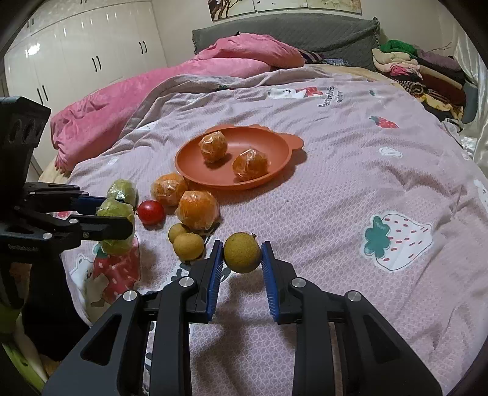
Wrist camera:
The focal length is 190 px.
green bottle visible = NO
the longan at <242, 252> measured width = 0.02 metres
